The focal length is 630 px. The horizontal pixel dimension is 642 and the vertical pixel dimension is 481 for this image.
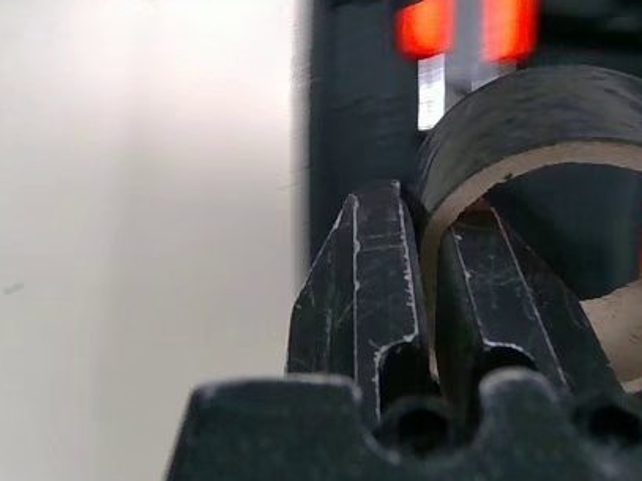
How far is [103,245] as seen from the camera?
14.9 centimetres

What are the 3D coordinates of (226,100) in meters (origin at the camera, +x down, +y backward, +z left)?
(-0.034, -0.151, 0.023)

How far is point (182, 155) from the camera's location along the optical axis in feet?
0.49

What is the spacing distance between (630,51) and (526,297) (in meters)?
0.10

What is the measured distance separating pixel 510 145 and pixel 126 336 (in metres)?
0.10

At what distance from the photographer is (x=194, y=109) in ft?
0.49

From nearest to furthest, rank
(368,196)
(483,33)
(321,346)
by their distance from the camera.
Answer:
(321,346)
(368,196)
(483,33)

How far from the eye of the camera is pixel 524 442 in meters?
0.05

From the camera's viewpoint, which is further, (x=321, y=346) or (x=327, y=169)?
(x=327, y=169)

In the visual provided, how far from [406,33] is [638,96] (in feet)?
0.21

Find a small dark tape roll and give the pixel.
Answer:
(589, 219)

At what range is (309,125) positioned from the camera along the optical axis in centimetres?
13.7

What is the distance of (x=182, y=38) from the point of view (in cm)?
15.2

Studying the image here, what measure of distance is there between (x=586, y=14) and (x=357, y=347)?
112 millimetres

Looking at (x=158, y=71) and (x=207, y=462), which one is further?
(x=158, y=71)

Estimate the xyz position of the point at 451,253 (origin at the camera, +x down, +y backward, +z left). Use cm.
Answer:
(0.1, -7.6, -1.6)

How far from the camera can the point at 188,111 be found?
0.494 ft

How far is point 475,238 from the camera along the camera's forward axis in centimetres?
7.7
